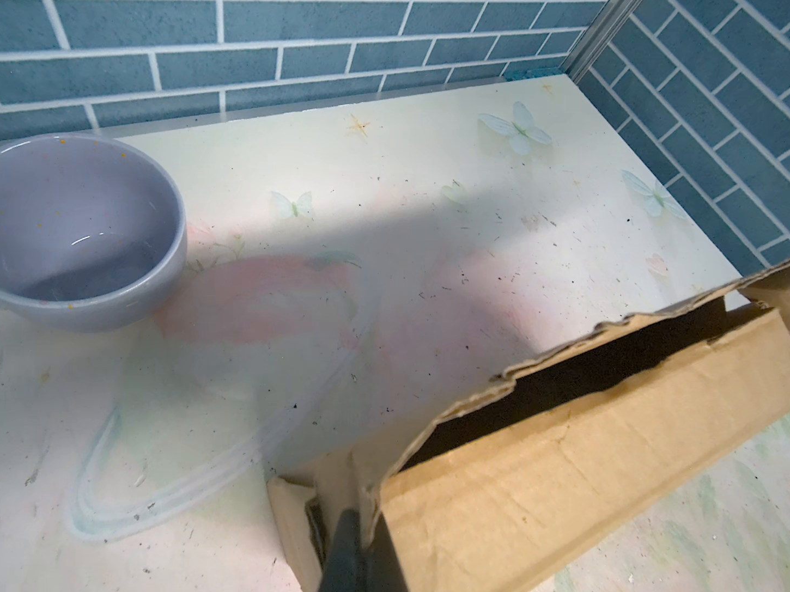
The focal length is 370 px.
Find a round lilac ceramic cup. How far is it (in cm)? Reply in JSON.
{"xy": [64, 227], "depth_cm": 26.9}
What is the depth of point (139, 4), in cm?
29.9
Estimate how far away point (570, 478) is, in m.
0.12
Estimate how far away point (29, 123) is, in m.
0.33
